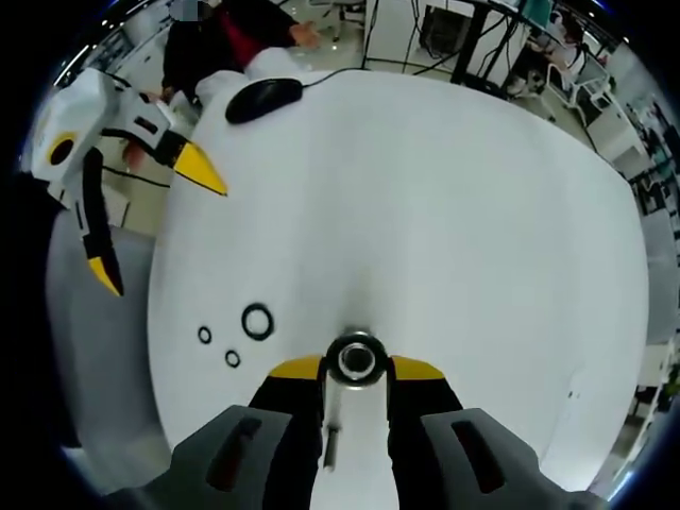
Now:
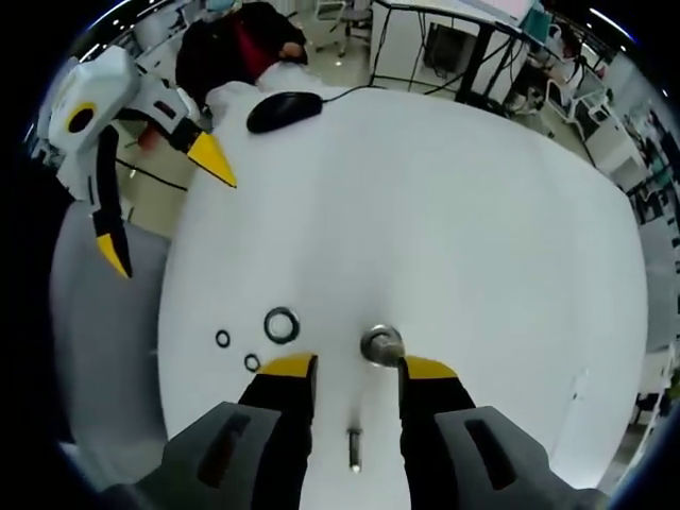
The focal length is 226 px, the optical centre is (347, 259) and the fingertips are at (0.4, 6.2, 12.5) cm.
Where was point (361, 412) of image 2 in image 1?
[340, 409]
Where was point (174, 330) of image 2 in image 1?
[162, 328]
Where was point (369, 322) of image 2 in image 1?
[351, 319]
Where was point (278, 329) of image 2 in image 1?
[254, 325]
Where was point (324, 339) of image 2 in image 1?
[303, 336]
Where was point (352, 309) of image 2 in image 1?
[332, 306]
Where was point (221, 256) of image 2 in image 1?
[202, 253]
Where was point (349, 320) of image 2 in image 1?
[329, 317]
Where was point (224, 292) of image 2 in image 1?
[205, 289]
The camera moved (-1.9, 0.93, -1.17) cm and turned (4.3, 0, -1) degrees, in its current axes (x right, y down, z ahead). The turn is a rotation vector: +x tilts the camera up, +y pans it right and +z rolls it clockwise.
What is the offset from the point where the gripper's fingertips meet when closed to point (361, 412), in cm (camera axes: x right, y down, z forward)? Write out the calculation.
Same point in image 1: (340, 409)
Lens distortion: noticeable, but triangulation still works here
Corrected for the turn = (340, 409) rotated by (-4.3, 0, 1) degrees = (337, 435)
Shift in x = 337 − 361 = -24 px
Pixels from centre = 337 − 347 = -10 px
Depth = (focal length × move right − pixels from centre × move ahead) / shift = (226 × (-1.9) − (-10) × (-1.17)) / (-24) = (-429.4 − 11.7) / (-24) = -441.1 / (-24) = 18.4 cm
Right of the camera ≈ 1.4 cm
Down from the camera ≈ 15.0 cm
Offset = (right, down, depth) − fingertips = (1.4, 15.0, 18.4) − (0.4, 6.2, 12.5) = (1.0, 8.8, 5.9) cm
Would the fingertips close on that exact spot? no
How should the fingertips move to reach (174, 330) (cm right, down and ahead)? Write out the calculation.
Same point in image 1: (162, 328)
Lens distortion: too large to triangulate
Depth ≈ 19.8 cm
Right of the camera ≈ -20.4 cm
Down from the camera ≈ 8.4 cm
Offset = (right, down, depth) − fingertips = (-20.4, 8.4, 19.8) − (0.4, 6.2, 12.5) = (-20.8, 2.2, 7.3) cm
Would the fingertips close on that exact spot? no
